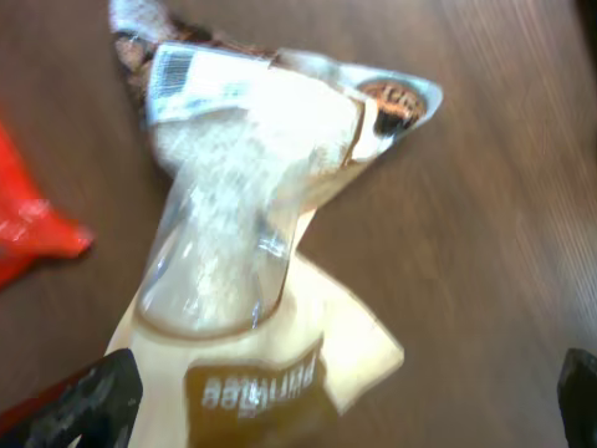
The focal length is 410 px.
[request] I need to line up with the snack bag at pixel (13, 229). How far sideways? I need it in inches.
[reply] Left: 6.3 in.
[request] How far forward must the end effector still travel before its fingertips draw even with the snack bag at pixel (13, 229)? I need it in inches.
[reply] Around 3.7 in.
